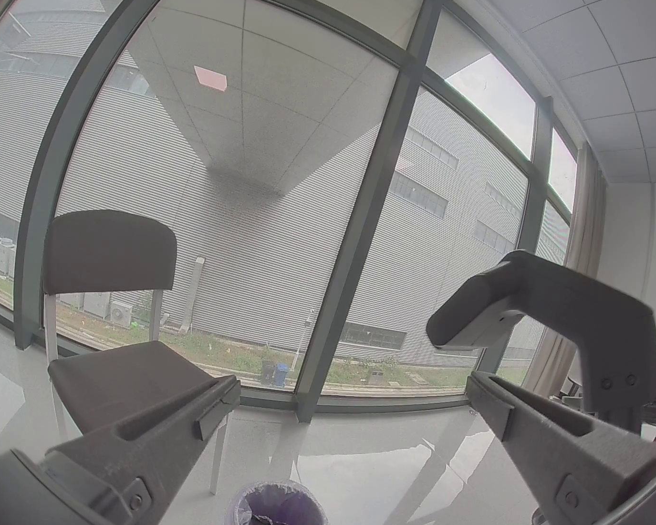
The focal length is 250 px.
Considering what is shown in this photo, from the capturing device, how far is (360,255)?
1.051 m

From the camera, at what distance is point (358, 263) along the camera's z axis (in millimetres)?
1052

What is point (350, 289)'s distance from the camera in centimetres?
106.0

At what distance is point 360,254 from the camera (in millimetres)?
1051
